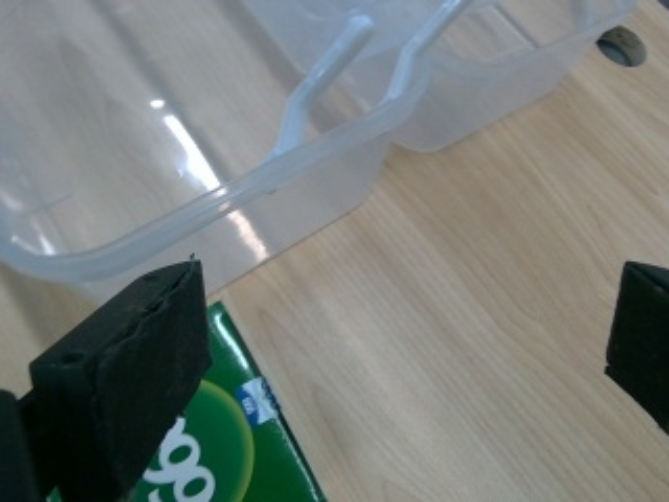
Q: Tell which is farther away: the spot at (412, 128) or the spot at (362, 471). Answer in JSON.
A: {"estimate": "spot at (412, 128)"}
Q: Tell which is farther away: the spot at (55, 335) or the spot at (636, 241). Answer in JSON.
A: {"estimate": "spot at (636, 241)"}
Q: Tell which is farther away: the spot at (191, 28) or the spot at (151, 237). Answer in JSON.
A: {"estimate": "spot at (191, 28)"}
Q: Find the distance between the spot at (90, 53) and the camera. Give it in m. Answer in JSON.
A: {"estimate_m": 0.303}
